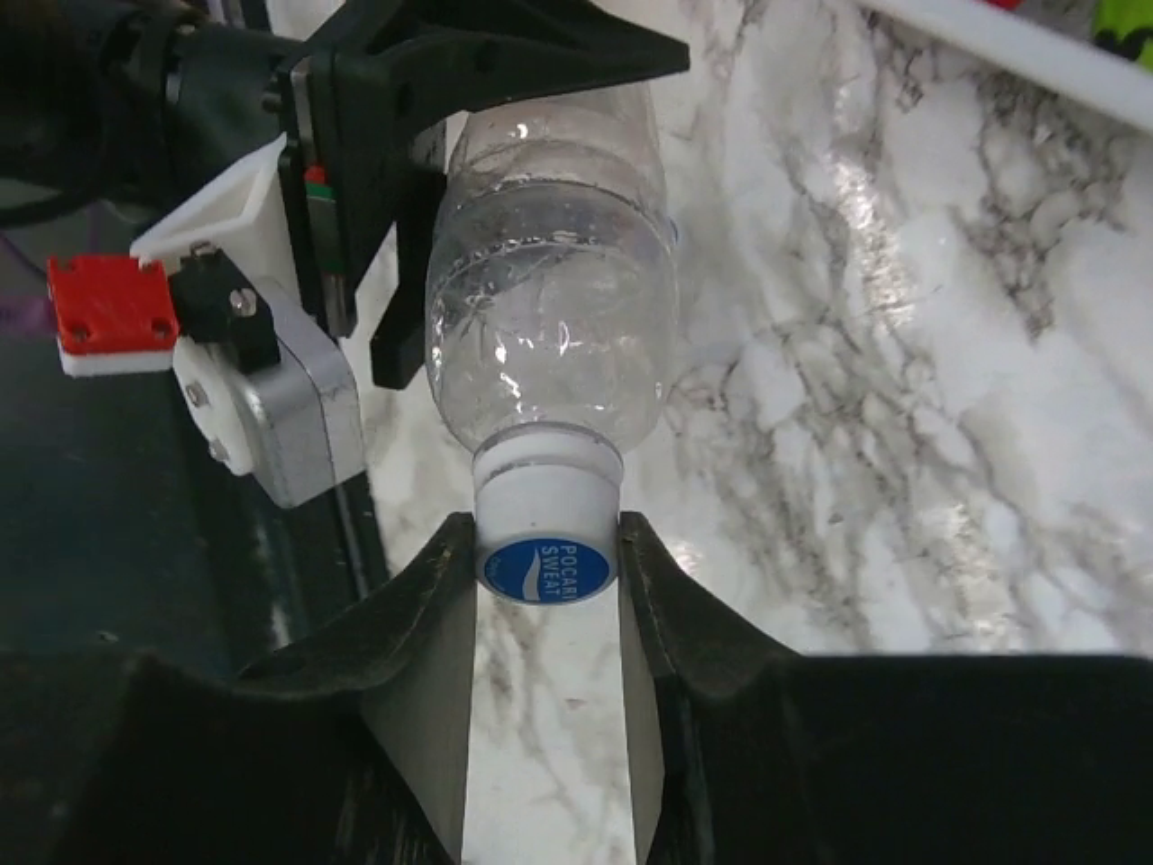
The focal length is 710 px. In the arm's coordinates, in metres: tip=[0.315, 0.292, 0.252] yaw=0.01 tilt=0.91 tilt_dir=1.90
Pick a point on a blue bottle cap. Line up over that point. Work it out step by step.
Blue bottle cap: at (550, 570)
Going straight down, the gripper lands at: (552, 529)
Gap right in the image ≈ 0.016 m
Gap up in the image ≈ 0.000 m
Image right, in the arm's axes = (cos(yaw), sin(yaw)) = (cos(0.01), sin(0.01)) = (1.000, 0.010)
Image up, in the arm's axes = (-sin(yaw), cos(yaw)) = (-0.010, 1.000)
Move = gap right × image right + gap up × image up = 0.016 × (1.000, 0.010) + 0.000 × (-0.010, 1.000) = (0.016, 0.000) m
New position = tip + move = (0.315, 0.292) + (0.016, 0.000) = (0.331, 0.292) m
Length of the move = √(0.016² + 0.000²) = 0.016 m
Already lined up (within 0.02 m)? 0.016 < 0.02, so yes
